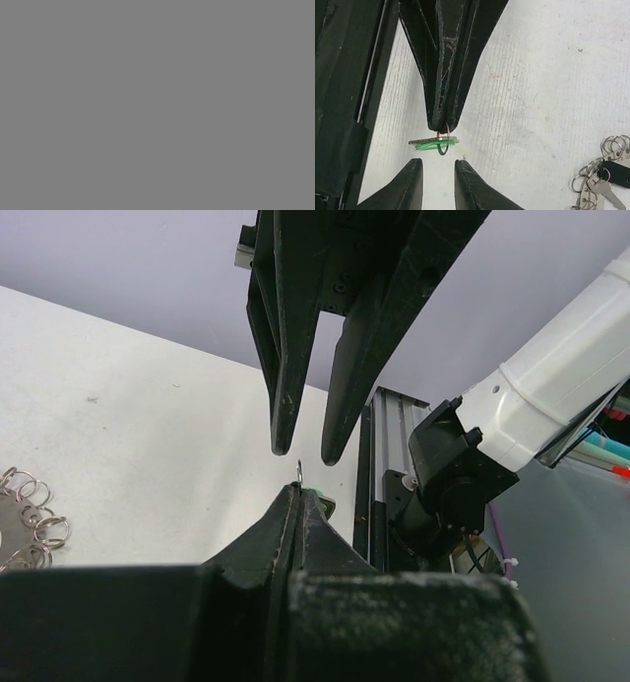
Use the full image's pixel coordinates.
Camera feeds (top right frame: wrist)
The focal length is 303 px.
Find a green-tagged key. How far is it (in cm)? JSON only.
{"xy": [435, 144], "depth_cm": 16.2}
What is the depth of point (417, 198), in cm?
12.3
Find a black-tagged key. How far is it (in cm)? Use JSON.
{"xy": [619, 175], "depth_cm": 32.9}
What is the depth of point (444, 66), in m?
0.137
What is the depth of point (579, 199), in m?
0.331
